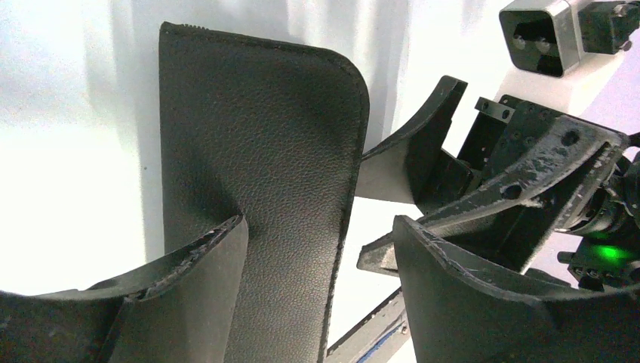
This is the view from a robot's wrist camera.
The depth of point (257, 147) is 137 millimetres.
The distance between the lens and point (603, 69) is 168 millimetres.
The distance between the lens and point (487, 165) is 198 millimetres.
Straight-line distance, point (603, 69) to point (298, 336): 215 millimetres.
